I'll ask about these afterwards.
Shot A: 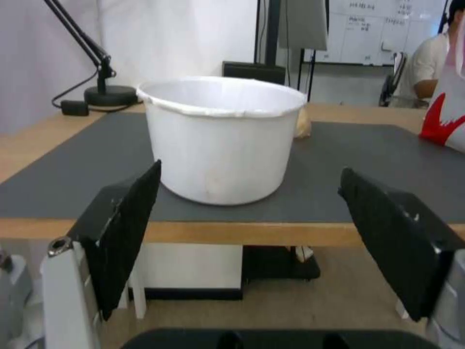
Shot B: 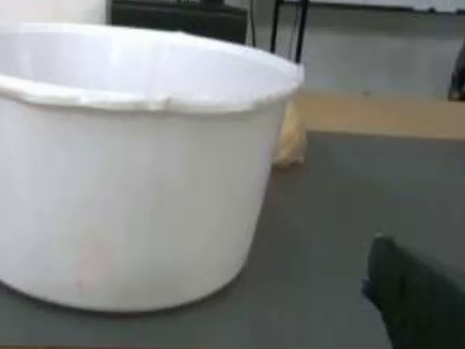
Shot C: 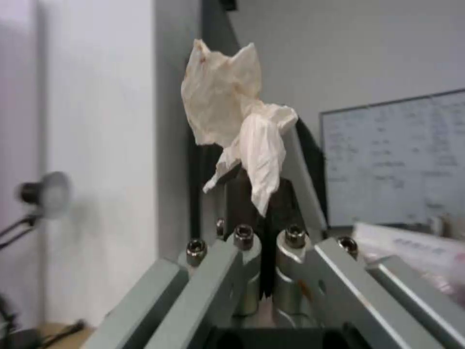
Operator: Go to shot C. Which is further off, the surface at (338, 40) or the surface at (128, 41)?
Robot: The surface at (338, 40).
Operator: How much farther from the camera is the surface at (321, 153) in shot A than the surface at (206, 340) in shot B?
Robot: 0.18 m.
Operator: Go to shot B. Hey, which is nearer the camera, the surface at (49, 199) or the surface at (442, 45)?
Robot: The surface at (49, 199).
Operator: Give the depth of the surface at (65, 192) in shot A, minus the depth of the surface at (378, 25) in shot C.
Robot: -2.42 m.
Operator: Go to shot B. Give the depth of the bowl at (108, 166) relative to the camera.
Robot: Around 0.23 m.
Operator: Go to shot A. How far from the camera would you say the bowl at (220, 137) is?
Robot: Around 0.24 m.
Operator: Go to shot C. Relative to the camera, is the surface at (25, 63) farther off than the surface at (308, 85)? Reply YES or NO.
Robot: NO.
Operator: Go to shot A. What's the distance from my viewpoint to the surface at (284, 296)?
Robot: Around 1.22 m.
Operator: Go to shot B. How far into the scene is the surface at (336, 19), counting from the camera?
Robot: Around 3.37 m.
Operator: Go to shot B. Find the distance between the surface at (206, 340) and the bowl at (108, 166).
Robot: Around 0.09 m.
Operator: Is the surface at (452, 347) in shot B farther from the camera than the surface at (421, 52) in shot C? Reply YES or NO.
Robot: NO.
